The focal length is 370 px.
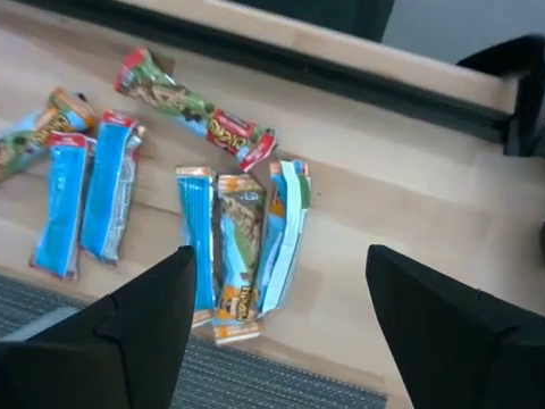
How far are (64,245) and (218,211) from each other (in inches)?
5.35

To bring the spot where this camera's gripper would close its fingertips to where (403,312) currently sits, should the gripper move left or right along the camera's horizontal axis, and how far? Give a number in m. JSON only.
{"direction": "right", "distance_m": 0.025}

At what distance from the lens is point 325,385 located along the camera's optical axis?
33.1 centimetres

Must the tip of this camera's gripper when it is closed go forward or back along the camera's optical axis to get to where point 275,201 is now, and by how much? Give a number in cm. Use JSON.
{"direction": "forward", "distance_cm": 18.6}

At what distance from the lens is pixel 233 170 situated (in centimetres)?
30.0

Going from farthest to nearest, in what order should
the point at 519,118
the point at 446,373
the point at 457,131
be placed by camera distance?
the point at 457,131, the point at 519,118, the point at 446,373

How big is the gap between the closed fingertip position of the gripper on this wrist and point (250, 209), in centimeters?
18.2

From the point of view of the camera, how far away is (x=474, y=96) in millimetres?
271

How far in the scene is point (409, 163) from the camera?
0.957 ft

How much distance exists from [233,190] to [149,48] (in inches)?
5.10

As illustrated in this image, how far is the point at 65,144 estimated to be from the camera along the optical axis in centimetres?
28.2

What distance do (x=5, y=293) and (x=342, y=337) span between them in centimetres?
31.3

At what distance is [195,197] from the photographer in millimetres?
284

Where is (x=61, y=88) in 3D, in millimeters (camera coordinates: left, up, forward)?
(160, 89, 272)

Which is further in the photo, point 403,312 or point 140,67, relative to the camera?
point 140,67

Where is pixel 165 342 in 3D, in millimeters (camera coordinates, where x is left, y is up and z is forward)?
(22, -29, 76)

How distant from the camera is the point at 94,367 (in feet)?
0.155

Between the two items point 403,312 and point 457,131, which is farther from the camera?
point 457,131

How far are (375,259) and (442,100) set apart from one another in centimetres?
20.7

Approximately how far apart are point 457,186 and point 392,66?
0.105 m

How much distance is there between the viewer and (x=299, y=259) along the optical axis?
0.312 meters

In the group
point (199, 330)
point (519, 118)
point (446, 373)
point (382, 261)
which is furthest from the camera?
point (199, 330)

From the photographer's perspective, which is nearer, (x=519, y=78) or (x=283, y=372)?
(x=519, y=78)

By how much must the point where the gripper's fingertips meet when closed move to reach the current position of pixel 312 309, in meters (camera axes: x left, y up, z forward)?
(-0.029, -0.072, 0.210)

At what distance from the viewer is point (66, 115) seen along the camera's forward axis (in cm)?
28.0

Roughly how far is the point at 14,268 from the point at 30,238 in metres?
0.036

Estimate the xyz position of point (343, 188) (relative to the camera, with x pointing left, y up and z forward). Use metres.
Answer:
(-0.056, 0.013, 0.299)
